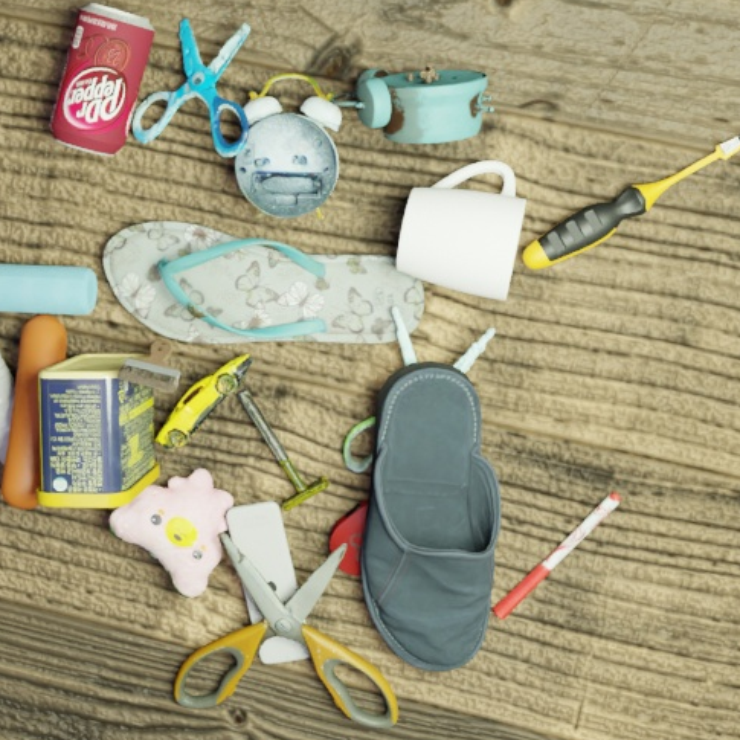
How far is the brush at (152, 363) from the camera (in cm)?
111.3
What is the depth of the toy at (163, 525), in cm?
117.4
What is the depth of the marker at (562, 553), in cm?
115.0
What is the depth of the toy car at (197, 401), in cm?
116.0
